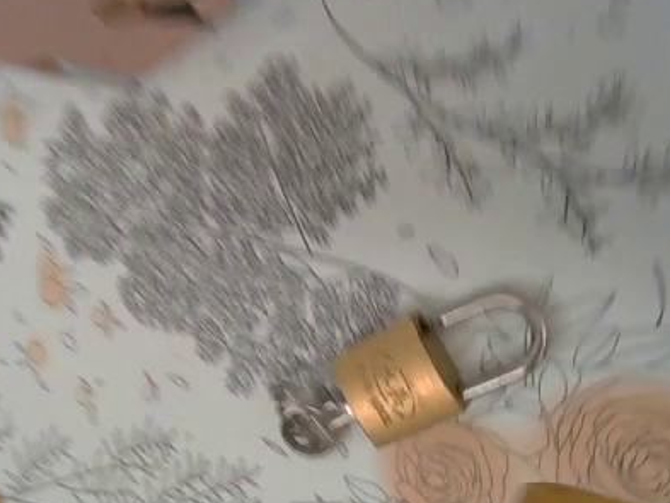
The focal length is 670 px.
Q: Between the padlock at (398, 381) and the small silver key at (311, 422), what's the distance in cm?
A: 3.7 cm.
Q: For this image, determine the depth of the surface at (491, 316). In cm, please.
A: 15.6 cm.
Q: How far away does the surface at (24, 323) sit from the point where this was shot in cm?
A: 22.8 cm.
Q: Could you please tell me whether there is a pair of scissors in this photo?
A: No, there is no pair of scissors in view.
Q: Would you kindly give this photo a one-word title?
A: Padlock
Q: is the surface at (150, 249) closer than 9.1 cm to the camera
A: No.
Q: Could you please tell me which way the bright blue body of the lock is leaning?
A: The lock's body is actually a brassy gold rather than bright blue, and it is tilted with its shackle pointing to the right and slightly upward.
